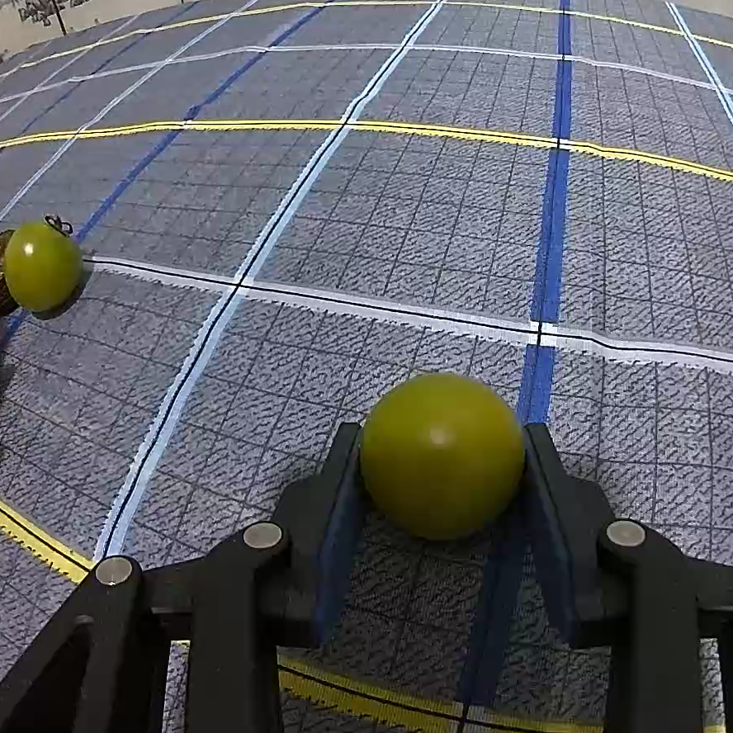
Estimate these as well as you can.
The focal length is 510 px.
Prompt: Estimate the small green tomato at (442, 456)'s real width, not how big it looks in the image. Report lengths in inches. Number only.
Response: 1.3

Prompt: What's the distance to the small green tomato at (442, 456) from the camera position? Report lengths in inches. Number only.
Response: 3.7

